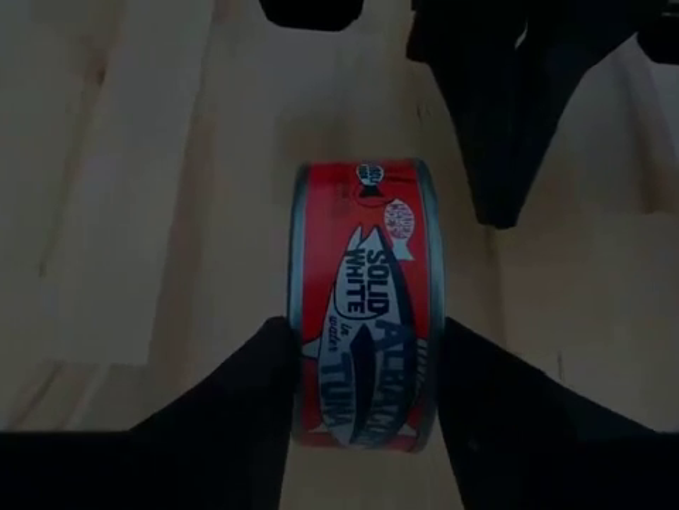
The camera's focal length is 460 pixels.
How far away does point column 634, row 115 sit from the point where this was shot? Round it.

0.23m, roughly.

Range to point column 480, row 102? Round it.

0.15m or so.

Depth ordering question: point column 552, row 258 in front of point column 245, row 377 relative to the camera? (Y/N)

N.

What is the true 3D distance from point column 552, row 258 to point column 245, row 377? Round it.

They're about 0.17m apart.

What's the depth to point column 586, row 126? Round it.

Somewhere near 0.23m.

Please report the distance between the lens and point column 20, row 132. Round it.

Depth: 0.20m.

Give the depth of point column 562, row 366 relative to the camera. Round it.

That's 0.18m.

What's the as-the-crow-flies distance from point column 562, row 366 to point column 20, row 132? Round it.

It comes to 0.25m.

